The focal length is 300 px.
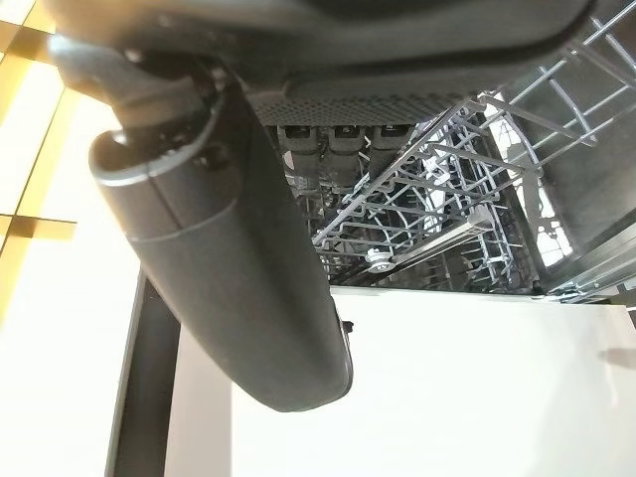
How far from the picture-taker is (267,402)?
0.089m

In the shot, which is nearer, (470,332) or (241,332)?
(241,332)

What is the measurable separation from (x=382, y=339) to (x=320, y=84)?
253mm

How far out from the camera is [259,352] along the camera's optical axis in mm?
70

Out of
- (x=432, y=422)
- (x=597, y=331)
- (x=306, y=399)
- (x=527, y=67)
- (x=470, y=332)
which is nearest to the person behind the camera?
(x=527, y=67)

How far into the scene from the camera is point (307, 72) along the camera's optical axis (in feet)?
0.189

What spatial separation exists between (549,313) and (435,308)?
0.219m

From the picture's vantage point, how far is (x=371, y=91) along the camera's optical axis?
0.066 meters

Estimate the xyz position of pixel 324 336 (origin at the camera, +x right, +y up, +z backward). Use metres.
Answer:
(0.002, -0.023, -0.079)

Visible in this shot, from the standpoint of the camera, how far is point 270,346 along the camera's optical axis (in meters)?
0.070

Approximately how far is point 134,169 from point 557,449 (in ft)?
1.472

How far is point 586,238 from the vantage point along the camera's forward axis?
0.398m

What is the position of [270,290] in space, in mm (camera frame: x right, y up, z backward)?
(-9, -8, -62)

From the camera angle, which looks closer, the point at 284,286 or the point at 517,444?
the point at 284,286

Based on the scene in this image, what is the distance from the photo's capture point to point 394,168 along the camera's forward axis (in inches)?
6.25

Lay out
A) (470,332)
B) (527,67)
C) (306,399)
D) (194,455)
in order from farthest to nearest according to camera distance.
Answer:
(470,332) > (194,455) > (306,399) > (527,67)

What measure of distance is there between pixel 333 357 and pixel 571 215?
480 mm

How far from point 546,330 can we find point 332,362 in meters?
0.444

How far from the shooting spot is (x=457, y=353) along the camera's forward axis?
314 mm

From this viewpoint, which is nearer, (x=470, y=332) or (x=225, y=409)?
(x=225, y=409)

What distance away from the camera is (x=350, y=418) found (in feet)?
0.755

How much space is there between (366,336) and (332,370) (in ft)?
0.633

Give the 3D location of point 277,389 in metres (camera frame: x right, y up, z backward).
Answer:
(-0.010, -0.038, -0.082)
